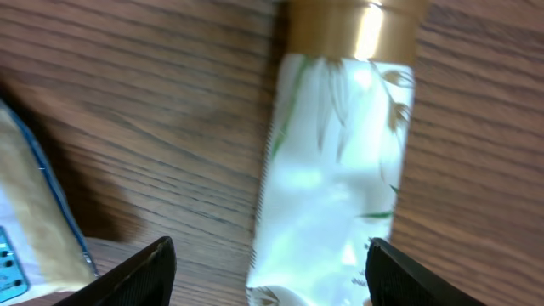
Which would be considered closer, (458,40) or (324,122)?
(324,122)

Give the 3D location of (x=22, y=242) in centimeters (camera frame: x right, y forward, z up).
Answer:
(-10.2, 11.3, -3.7)

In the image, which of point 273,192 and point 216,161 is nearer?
point 273,192

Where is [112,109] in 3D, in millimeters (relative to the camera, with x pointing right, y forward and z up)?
(-76, 132, 21)

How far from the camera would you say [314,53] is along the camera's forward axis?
10.5 centimetres

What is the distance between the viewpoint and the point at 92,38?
12.2cm

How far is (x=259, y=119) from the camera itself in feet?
0.455

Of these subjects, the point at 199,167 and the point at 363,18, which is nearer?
the point at 363,18

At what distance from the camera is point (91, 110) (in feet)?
0.432

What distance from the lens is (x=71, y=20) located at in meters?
0.119

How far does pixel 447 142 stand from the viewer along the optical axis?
0.149m

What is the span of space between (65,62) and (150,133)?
0.156ft

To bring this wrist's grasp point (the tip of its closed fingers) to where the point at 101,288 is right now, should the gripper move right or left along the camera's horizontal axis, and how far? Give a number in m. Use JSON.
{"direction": "left", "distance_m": 0.037}

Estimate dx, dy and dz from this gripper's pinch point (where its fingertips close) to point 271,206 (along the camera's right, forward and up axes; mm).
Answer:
(1, 27, 11)

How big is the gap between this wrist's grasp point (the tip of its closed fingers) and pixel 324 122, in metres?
0.053

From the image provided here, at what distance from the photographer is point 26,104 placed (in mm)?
129

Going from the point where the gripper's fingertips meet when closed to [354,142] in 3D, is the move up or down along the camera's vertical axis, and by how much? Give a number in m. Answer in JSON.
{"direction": "up", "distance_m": 0.039}

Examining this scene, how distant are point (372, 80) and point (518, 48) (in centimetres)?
9.2

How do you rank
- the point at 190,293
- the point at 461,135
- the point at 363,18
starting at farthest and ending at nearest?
the point at 190,293
the point at 461,135
the point at 363,18

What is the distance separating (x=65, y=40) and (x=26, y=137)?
47 millimetres

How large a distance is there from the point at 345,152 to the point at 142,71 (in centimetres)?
9.9

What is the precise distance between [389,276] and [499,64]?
0.129 metres

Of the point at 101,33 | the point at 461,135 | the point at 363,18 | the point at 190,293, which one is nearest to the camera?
the point at 363,18

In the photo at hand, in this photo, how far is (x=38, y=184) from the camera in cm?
12.0

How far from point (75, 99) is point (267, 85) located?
91mm

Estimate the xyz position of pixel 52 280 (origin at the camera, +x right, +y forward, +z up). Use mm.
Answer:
(-95, 119, -56)

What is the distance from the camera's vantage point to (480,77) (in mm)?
139
